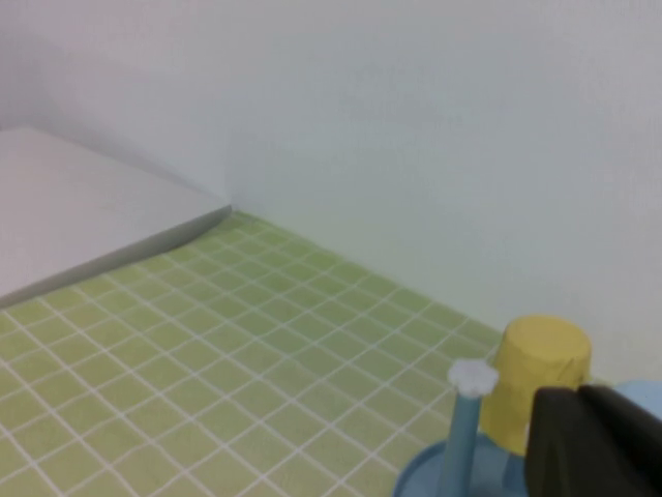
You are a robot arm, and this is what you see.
depth reading for the point at (159,215) ... 92.8 cm
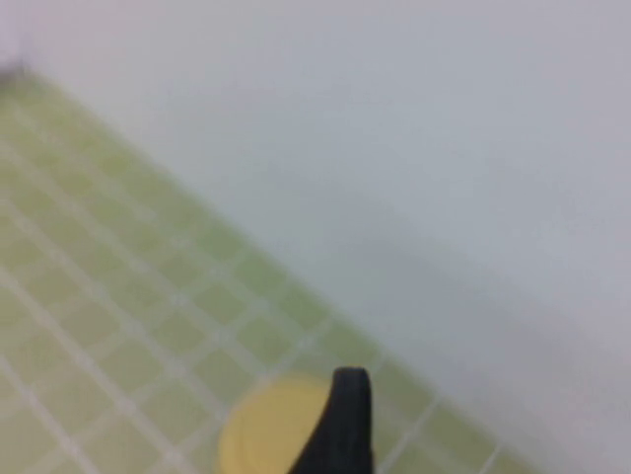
depth reading for the point at (48,377) ... 42.5 cm
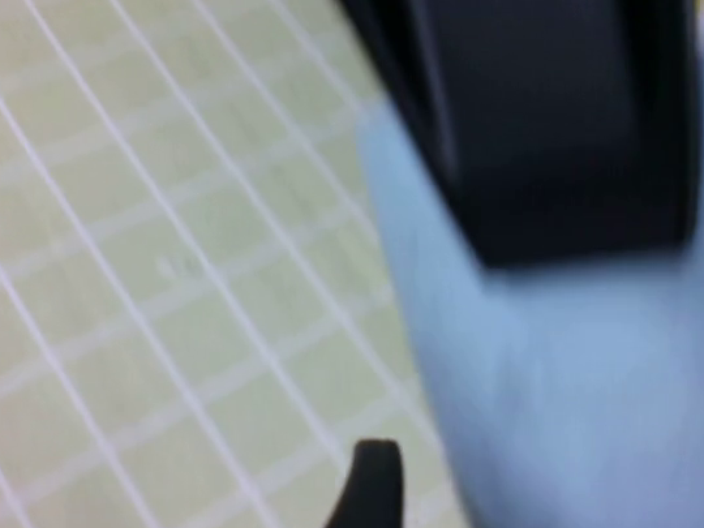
depth reading for the point at (262,494) ... 33.1 cm
